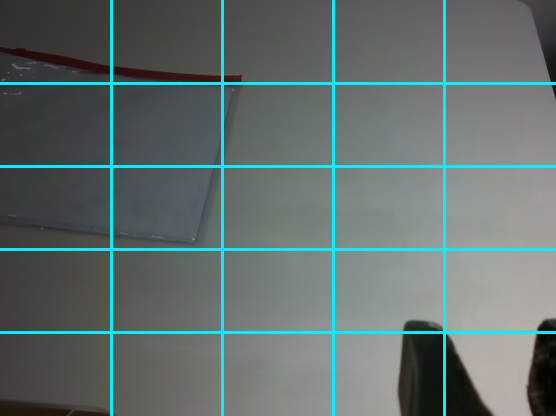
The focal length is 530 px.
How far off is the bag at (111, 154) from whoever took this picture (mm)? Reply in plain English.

Close to 572 mm.

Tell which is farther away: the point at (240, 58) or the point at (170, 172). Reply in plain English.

The farther one is the point at (240, 58).

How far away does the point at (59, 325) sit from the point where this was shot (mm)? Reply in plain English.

Around 475 mm.

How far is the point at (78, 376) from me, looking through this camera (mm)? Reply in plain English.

I'd estimate 451 mm.

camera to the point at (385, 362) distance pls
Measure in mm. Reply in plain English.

Somewhere near 456 mm.

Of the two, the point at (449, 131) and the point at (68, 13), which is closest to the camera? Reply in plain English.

The point at (449, 131), I think.

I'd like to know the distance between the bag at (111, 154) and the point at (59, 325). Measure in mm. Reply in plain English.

The distance is about 189 mm.

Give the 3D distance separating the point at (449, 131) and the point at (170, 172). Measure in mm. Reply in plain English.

approx 305 mm

